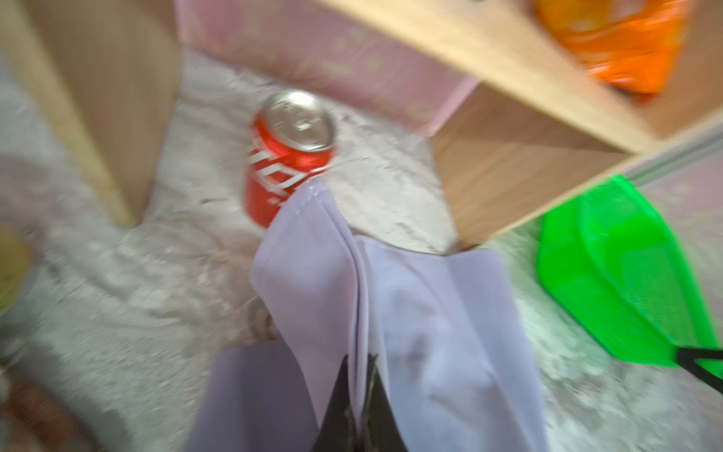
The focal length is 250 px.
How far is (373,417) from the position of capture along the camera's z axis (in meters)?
0.065

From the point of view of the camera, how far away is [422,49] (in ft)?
0.379

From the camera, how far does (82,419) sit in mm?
154

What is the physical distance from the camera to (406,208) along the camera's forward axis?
361mm

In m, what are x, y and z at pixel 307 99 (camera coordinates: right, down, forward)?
(-0.039, -0.088, 0.196)

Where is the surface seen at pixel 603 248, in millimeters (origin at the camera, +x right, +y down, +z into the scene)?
(563, 58, 582)

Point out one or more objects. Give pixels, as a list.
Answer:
- cloth (430, 332)

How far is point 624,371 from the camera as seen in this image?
0.406 metres

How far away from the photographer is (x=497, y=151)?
1.085 ft

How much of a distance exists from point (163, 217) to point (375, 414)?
241mm

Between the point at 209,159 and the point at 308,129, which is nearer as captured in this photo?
the point at 308,129

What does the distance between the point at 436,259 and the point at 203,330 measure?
266 mm

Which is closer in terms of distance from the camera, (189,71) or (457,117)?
(189,71)

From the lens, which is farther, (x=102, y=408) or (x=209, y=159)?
(x=209, y=159)

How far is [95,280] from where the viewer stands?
18.6 cm

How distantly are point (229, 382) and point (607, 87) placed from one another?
0.369 m

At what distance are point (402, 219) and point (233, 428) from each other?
0.869 feet

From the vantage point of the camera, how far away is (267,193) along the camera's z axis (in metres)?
0.205
